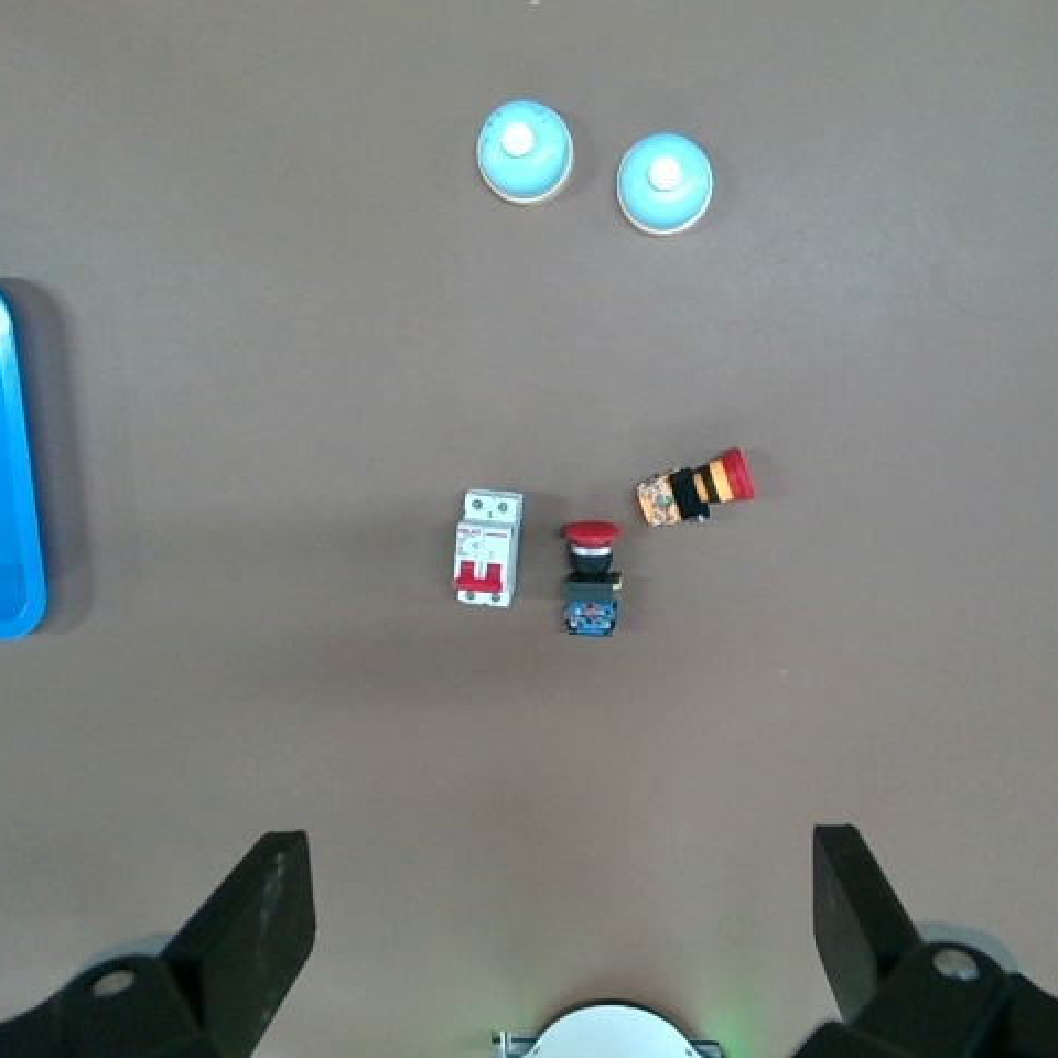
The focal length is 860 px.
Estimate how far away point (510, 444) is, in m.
0.613
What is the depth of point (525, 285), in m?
0.592
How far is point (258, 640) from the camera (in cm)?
64.9
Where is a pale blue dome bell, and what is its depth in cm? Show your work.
Pixel: (521, 144)
Opposite edges: (477, 152), (571, 152)
Size in the image = 571 - 477 = 94 px
Real size ≈ 6.1 cm
Distance = focal length * real size / size in the image = 860 * 6.1 / 94 = 55.8 cm
